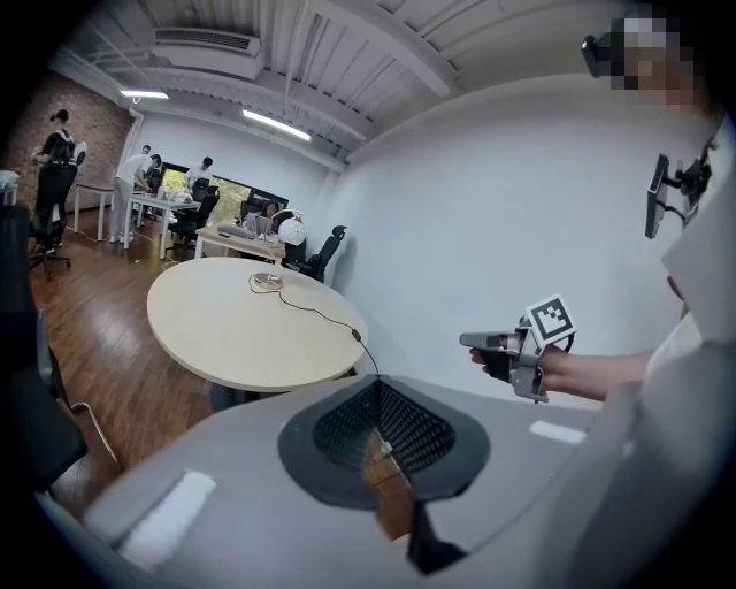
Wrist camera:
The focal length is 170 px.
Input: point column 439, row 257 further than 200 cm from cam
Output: No
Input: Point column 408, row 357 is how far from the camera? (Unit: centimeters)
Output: About 103.6 cm
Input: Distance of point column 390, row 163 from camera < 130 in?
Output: Yes
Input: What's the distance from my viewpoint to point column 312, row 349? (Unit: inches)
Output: About 21.7 in
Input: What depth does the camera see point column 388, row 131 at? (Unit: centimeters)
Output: About 173.7 cm
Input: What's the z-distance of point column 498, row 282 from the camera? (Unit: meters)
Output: About 0.704 m
